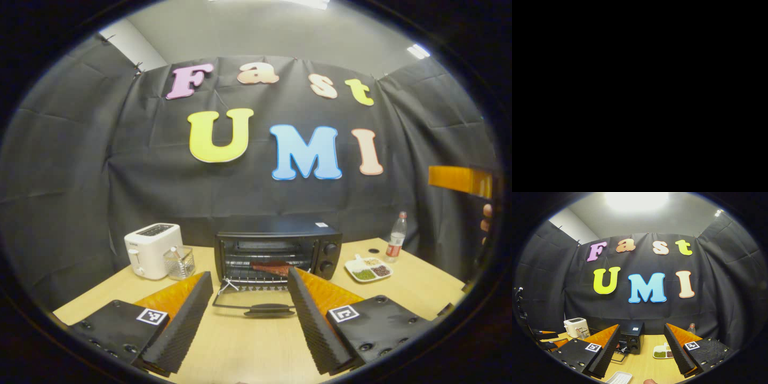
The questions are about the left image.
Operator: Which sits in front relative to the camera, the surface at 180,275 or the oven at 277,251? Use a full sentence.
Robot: Between the surface at 180,275 and the oven at 277,251, the one more in the foreground is the surface at 180,275.
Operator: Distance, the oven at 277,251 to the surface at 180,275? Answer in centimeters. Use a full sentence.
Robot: The distance from the oven at 277,251 to the surface at 180,275 is 38.7 cm.
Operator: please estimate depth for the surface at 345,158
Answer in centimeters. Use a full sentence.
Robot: The depth of the surface at 345,158 is 83.8 cm.
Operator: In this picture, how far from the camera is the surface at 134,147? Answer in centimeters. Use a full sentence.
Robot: The scene depth at the surface at 134,147 is 76.7 cm.
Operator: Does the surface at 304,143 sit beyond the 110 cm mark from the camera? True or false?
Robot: false
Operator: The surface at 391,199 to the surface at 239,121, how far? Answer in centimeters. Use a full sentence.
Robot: The segment joining the surface at 391,199 and the surface at 239,121 has a length of 105.9 cm.
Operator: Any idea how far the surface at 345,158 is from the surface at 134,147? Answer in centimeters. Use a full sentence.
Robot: The real-world distance between the surface at 345,158 and the surface at 134,147 is approximately 119.0 cm.
